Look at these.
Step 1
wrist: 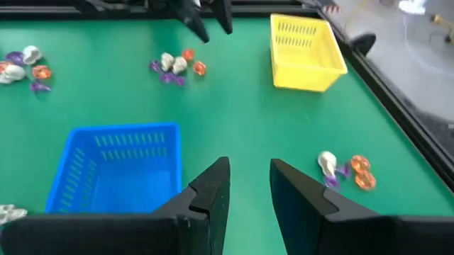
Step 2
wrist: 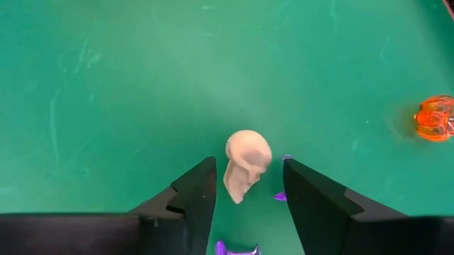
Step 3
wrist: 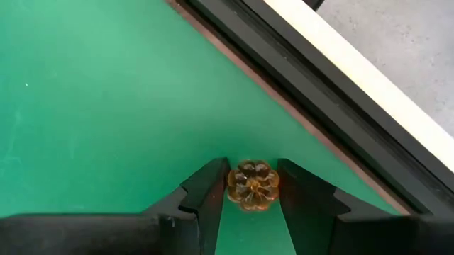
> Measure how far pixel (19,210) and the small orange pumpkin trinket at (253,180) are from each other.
11.1 centimeters
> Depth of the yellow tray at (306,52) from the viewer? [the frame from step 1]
48.1 centimeters
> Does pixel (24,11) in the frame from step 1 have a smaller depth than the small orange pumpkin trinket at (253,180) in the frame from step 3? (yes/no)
no
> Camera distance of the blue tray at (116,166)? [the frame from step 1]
28.0 centimeters
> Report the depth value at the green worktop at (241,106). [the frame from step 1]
36.8 centimeters
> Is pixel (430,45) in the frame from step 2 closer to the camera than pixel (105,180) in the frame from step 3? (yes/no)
no
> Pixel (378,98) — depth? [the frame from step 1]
41.6 centimeters
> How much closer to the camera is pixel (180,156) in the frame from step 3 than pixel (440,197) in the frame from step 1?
19.4 centimeters
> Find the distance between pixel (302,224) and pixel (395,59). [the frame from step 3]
88.3 centimeters
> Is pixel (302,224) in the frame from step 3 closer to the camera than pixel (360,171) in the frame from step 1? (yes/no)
yes
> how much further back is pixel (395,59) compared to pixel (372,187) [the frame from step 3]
63.4 centimeters
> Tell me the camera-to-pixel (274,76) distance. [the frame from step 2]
12.5 centimeters
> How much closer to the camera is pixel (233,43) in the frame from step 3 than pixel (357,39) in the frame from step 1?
37.8 centimeters
